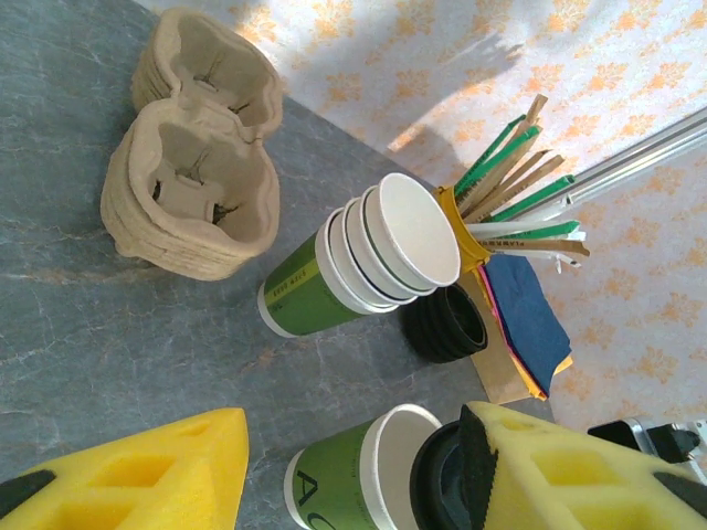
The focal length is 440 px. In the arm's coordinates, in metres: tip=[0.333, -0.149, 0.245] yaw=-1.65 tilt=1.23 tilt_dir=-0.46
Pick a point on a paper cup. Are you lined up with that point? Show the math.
Paper cup: pixel (347, 480)
Spot straight below the gripper: (46, 510)
Offset right in the picture ≈ 0.139 m
Offset up in the picture ≈ 0.020 m
Picture right, in the arm's axes = (cos(yaw), sin(yaw)) = (cos(-1.65), sin(-1.65)) = (-0.079, -0.997)
Picture up, in the arm's axes = (-sin(yaw), cos(yaw)) = (0.997, -0.079)
Move = offset right × picture right + offset up × picture up = 0.139 × (-0.079, -0.997) + 0.020 × (0.997, -0.079) = (0.009, -0.140) m
New position = tip + move = (0.333, -0.149) + (0.009, -0.140) = (0.342, -0.289) m
Length of the move = √(0.009² + (-0.140)²) = 0.140 m
Lined up (within 0.02 m)? 0.140 ≥ 0.02, so no
